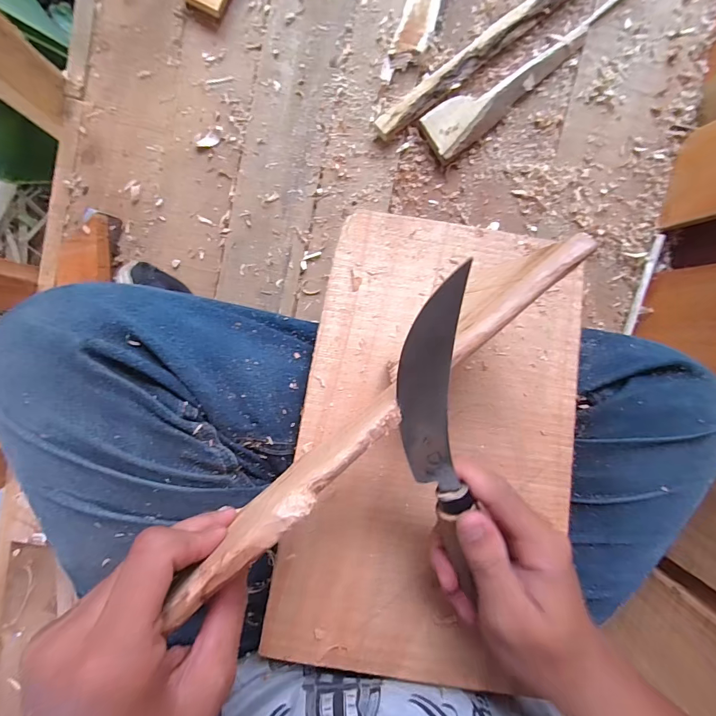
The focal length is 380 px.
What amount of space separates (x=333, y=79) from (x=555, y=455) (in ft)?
1.47

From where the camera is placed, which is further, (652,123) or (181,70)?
(652,123)

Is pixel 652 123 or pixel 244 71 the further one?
pixel 652 123

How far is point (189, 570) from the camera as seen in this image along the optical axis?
0.552 feet

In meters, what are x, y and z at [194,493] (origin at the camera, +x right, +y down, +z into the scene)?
(-0.105, 0.087, 0.243)

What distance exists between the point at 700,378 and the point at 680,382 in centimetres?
1.6

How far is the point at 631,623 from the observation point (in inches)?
15.88

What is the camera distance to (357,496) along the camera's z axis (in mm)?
270

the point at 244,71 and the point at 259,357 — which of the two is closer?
the point at 259,357

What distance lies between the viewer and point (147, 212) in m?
0.42

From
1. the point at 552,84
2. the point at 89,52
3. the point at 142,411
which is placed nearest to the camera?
the point at 142,411

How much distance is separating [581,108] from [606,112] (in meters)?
0.03

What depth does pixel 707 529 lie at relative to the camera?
1.140 feet

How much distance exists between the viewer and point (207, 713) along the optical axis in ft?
0.52

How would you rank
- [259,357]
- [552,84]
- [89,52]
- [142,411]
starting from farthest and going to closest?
[552,84]
[89,52]
[259,357]
[142,411]

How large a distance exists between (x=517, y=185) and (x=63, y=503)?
52.7 centimetres

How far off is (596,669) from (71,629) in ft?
0.78

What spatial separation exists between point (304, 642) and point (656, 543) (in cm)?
27.8

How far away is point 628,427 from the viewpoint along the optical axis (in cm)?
28.2

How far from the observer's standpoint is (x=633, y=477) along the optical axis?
0.28 meters

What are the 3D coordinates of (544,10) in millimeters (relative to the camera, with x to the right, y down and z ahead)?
(208, -389, 424)

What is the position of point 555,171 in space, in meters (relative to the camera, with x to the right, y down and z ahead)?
(0.239, -0.225, 0.456)

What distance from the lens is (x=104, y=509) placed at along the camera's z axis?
9.21 inches
